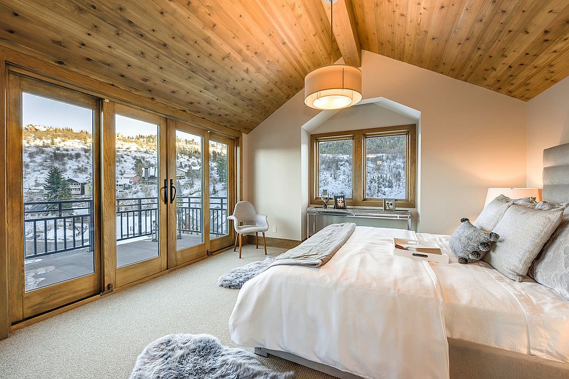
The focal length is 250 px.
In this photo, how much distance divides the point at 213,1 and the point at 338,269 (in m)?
2.57

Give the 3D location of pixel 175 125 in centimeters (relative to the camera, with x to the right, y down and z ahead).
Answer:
(-154, -91, 349)

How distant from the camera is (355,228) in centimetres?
292

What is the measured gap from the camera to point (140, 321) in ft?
7.00

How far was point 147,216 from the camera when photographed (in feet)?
10.3

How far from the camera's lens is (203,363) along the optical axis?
1.57m

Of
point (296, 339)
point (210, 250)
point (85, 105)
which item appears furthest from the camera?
point (210, 250)

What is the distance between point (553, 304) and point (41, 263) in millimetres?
3563

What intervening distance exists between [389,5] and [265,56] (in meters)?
1.53

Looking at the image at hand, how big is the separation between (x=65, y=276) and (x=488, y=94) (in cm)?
532

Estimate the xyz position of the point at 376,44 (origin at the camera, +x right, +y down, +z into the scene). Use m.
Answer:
(1.33, -2.09, 3.55)

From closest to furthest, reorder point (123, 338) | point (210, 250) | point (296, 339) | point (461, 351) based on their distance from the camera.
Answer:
point (461, 351)
point (296, 339)
point (123, 338)
point (210, 250)

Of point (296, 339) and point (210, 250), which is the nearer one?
point (296, 339)

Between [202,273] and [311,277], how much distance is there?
231 centimetres

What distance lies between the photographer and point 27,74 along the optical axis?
2.04m

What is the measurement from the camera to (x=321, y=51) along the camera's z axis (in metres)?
3.71

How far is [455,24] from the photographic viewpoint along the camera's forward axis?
2463mm

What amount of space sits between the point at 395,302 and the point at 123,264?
115 inches

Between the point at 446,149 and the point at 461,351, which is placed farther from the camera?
the point at 446,149

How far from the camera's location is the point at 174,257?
348cm

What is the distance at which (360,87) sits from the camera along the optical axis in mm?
2197

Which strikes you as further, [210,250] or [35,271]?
[210,250]

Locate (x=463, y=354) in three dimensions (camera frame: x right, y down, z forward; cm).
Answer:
(86, 80, 119)
